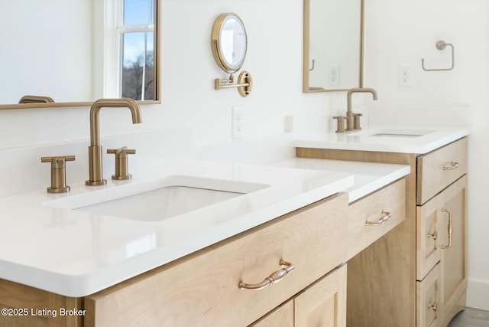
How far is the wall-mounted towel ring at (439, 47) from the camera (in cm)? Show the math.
Opposite edges: (420, 59), (454, 59)
Actual size ≈ 16.3 cm
Apparent size = 454 - 420 = 34 px
Focal length ≈ 580 px
Distance = focal length · actual size / apparent size = 580 · 16.3 / 34 = 278.1 cm
